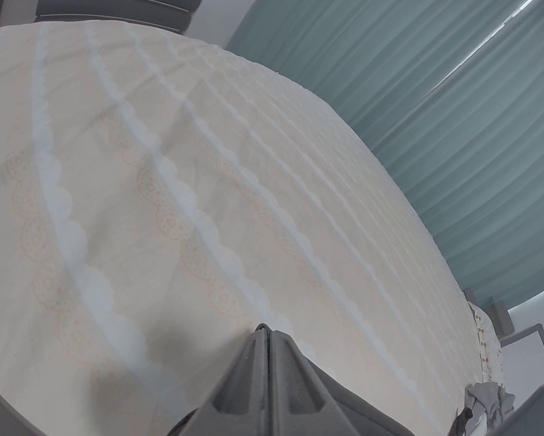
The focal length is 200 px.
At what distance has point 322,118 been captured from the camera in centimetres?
63.8

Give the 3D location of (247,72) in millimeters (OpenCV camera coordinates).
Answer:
(-59, -366, 443)

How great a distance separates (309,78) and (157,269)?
1.733 meters

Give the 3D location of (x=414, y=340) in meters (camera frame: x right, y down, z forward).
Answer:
(0.213, 0.177, 0.228)

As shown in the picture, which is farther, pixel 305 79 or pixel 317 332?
pixel 305 79

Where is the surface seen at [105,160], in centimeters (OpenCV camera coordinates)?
(-11.5, -4.2, 11.2)

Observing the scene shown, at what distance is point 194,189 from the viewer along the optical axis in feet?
0.481

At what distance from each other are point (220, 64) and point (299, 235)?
1.371 ft

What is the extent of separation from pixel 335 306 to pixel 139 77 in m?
0.338

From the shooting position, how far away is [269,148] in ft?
0.856

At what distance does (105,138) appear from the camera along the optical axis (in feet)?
0.394

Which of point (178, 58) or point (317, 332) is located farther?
point (178, 58)

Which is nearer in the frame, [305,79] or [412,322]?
[412,322]

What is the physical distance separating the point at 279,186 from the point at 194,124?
0.113m

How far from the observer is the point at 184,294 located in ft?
0.335

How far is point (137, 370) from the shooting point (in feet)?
0.218

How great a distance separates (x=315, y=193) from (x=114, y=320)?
0.249 metres

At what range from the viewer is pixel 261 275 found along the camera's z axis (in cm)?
14.1

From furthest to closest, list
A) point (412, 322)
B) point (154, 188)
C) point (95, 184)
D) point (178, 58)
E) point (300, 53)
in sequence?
1. point (300, 53)
2. point (178, 58)
3. point (412, 322)
4. point (154, 188)
5. point (95, 184)

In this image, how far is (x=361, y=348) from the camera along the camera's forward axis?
6.24 inches

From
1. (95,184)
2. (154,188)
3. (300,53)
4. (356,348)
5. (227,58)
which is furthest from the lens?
(300,53)

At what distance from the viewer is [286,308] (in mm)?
138

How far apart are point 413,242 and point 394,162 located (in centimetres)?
95.3
